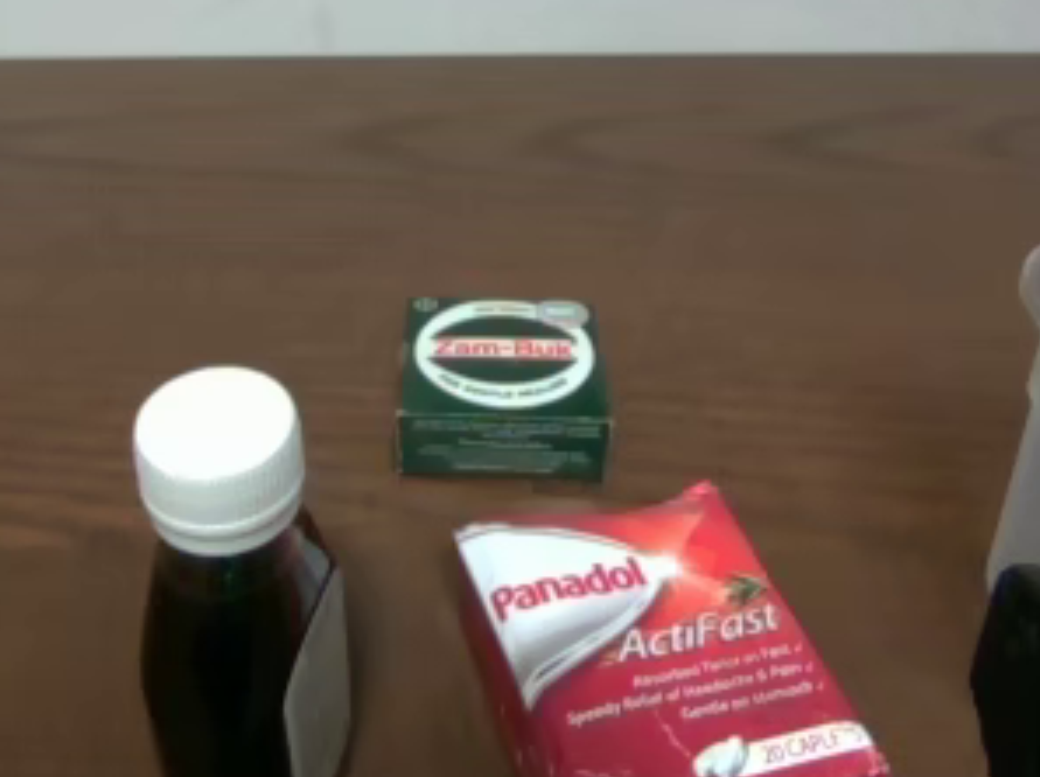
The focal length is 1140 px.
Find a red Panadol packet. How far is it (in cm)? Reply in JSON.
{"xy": [695, 754], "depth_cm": 22.7}
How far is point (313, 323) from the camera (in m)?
0.42
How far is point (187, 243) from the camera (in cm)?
46.3
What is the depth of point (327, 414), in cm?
37.1
